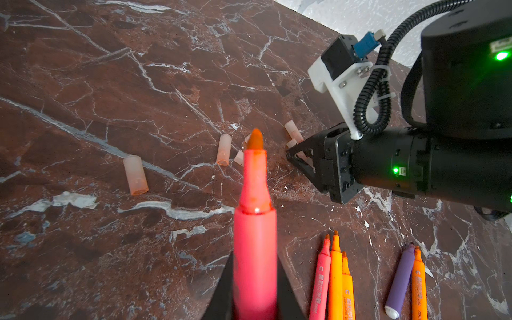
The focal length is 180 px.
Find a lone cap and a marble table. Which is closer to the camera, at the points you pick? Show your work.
Lone cap: at (135, 175), depth ≈ 18.2 cm
Marble table: at (83, 83), depth ≈ 20.5 cm
Compare the depths: 18.2 < 20.5
Answer: lone cap
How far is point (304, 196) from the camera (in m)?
0.261
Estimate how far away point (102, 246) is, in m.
0.160
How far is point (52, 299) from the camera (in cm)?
13.8
